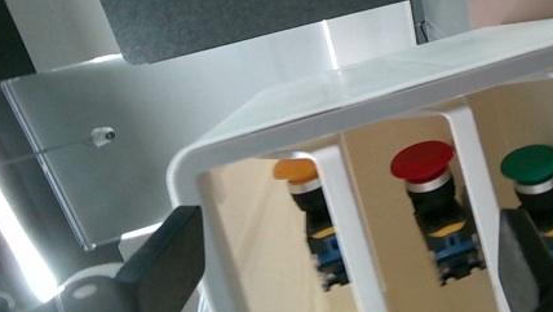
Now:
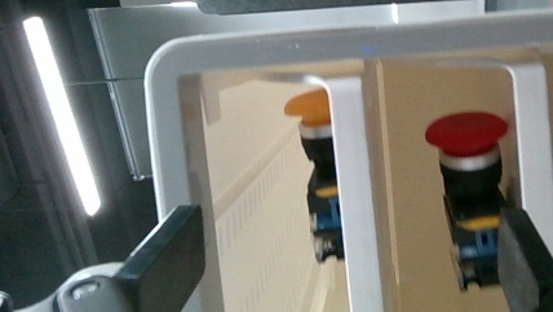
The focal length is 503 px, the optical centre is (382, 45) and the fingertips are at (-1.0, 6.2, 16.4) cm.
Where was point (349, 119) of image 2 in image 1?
[335, 177]
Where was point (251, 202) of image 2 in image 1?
[257, 254]
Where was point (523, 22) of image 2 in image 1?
[448, 81]
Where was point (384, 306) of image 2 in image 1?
out of view
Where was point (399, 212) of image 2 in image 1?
[379, 232]
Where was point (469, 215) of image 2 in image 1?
[437, 225]
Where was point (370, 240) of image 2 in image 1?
[367, 263]
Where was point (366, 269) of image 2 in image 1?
[369, 287]
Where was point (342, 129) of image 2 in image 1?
[331, 186]
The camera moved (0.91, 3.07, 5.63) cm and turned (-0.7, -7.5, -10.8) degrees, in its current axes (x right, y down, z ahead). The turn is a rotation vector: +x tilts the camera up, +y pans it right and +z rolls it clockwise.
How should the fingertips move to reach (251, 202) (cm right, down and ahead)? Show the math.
Match in image 1: (257, 254)
Lens distortion: small
With the camera's turn undone = (257, 254) rotated by (0.7, 7.5, 10.8) degrees = (290, 221)
Parallax in x = 290 - 251 = 39 px
Pixels from centre = 290 - 382 = -92 px
Depth = (focal length * move right - pixels from centre * move ahead) / parallax = (503 * 0.91 - (-92) * 5.63) / 39 = (457.73 - (-517.96)) / 39 = 975.69 / 39 = 25.0 cm
Right of the camera = (x - centre x) * depth / focal length = (251 - 382) * 25.0 / 503 = -6.5 cm
Down from the camera = (y - centre y) * depth / focal length = (202 - 45) * 25.0 / 503 = 7.8 cm
From the fingertips = (right, down, depth) - fingertips = (-6.5, 7.8, 25.0) - (-1.0, 6.2, 16.4) = (-5.5, 1.6, 8.6) cm
Between the fingers? no
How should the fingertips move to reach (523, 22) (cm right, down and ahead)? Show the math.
Match in image 1: (448, 81)
Lens distortion: small
With the camera's turn undone = (448, 81) rotated by (0.7, 7.5, 10.8) degrees = (508, 94)
Parallax in y = 94 - 22 = 72 px
Pixels from centre = 94 - 45 = 49 px
Depth = (focal length * move down - pixels from centre * move ahead) / parallax = (503 * 3.07 - 49 * 5.63) / 72 = (1544.21 - 275.87) / 72 = 1268.34 / 72 = 17.6 cm
Right of the camera = (x - centre x) * depth / focal length = (523 - 382) * 17.6 / 503 = 4.9 cm
Down from the camera = (y - centre y) * depth / focal length = (22 - 45) * 17.6 / 503 = -0.8 cm
From the fingertips = (right, down, depth) - fingertips = (4.9, -0.8, 17.6) - (-1.0, 6.2, 16.4) = (5.9, -7.0, 1.2) cm
Between the fingers? no
